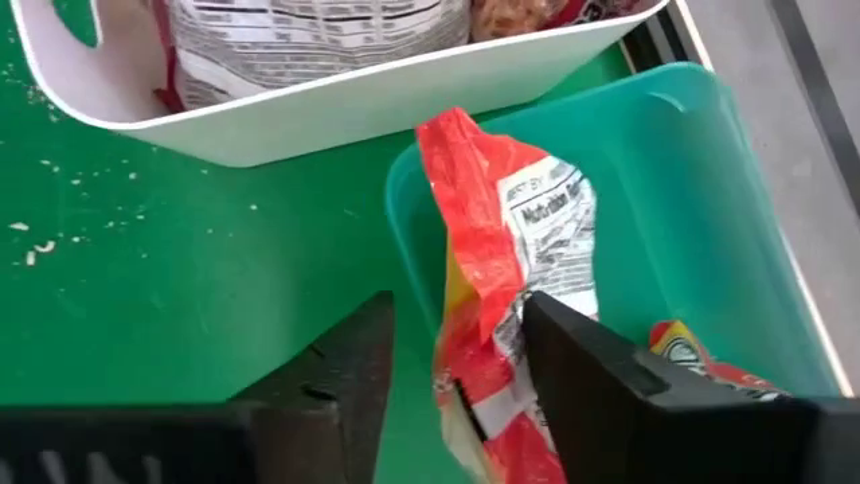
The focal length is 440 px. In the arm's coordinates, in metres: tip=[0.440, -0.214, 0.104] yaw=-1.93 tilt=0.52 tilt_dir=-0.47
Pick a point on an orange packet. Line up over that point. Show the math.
Orange packet: at (499, 291)
Going straight down, the gripper lands at: (469, 316)
Offset right in the picture ≈ 0.004 m
Offset up in the picture ≈ 0.006 m
Picture right, in the arm's axes = (cos(yaw), sin(yaw)) = (cos(-1.93), sin(-1.93)) = (-0.352, -0.936)
Picture up, in the arm's axes = (-sin(yaw), cos(yaw)) = (0.936, -0.352)
Move = offset right * picture right + offset up * picture up = 0.004 * (-0.352, -0.936) + 0.006 * (0.936, -0.352) = (0.004, -0.006) m
Goal = tip + move = (0.440, -0.214) + (0.004, -0.006) = (0.444, -0.220) m
Distance to move = sqrt(0.004^2 + (-0.006)^2) = 0.007 m
Lined up already (within 0.02 m)? 0.007 < 0.02, so yes
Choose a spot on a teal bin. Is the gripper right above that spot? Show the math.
Teal bin: at (700, 202)
Going straight down, the gripper lands at: (469, 316)
Offset right in the picture ≈ 0.108 m
Offset up in the picture ≈ 0.047 m
Picture right, in the arm's axes = (cos(yaw), sin(yaw)) = (cos(-1.93), sin(-1.93)) = (-0.352, -0.936)
Picture up, in the arm's axes = (-sin(yaw), cos(yaw)) = (0.936, -0.352)
Move = offset right * picture right + offset up * picture up = 0.108 * (-0.352, -0.936) + 0.047 * (0.936, -0.352) = (0.006, -0.118) m
Goal = tip + move = (0.440, -0.214) + (0.006, -0.118) = (0.446, -0.332) m
Distance to move = sqrt(0.006^2 + (-0.118)^2) = 0.118 m
Lined up (within 0.02 m)? 0.118 >= 0.02, so no
